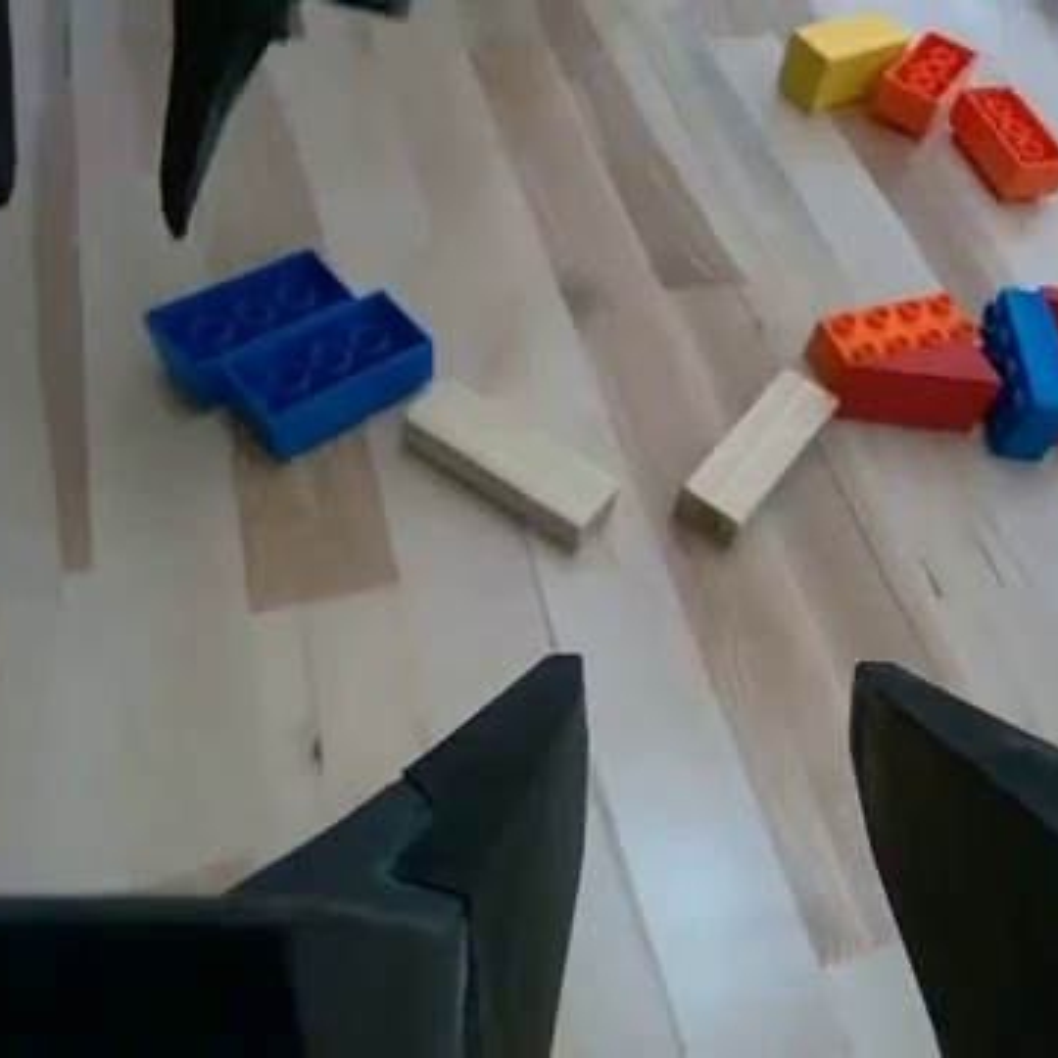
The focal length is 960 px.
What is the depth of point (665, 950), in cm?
25.9
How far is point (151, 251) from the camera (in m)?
0.368
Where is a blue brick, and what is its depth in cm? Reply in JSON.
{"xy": [348, 365], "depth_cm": 32.9}
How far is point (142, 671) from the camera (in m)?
0.278
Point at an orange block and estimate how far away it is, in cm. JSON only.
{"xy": [1009, 145], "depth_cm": 46.9}
